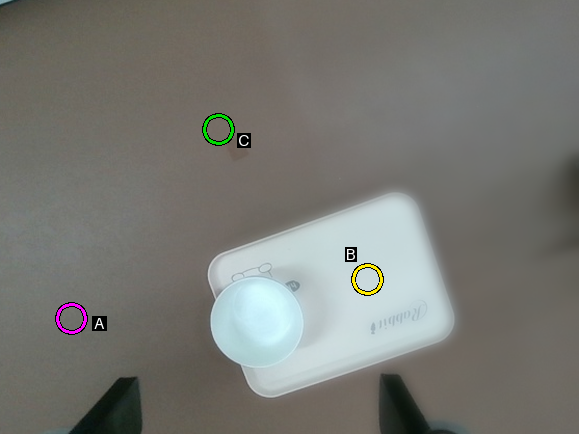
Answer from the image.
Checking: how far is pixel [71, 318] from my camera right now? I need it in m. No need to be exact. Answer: around 0.57 m
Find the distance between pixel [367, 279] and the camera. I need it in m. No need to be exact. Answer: around 0.56 m
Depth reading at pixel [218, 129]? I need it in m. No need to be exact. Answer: around 0.56 m
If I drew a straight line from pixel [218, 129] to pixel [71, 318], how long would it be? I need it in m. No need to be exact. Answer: around 0.35 m
